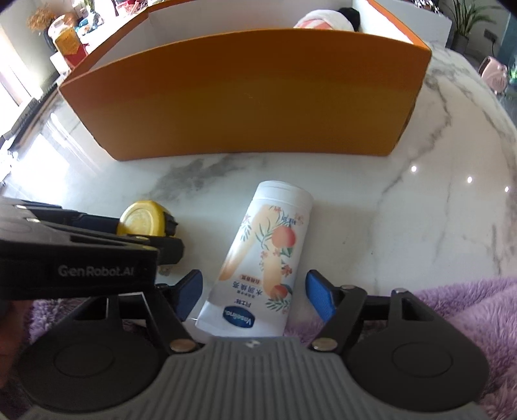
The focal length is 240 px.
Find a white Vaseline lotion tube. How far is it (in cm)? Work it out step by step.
Position in the image: (262, 261)
Edges: (229, 249), (294, 280)
Span in pixels = sqrt((294 - 229)^2 + (280 - 249)^2) = 72 px
Actual span ≈ 4.5 cm
Distance from the camera = focal length * actual span / span in pixels = 240 * 4.5 / 72 = 15.0 cm
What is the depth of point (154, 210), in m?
0.164
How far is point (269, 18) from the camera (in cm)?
24.7
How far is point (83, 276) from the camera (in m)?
0.064
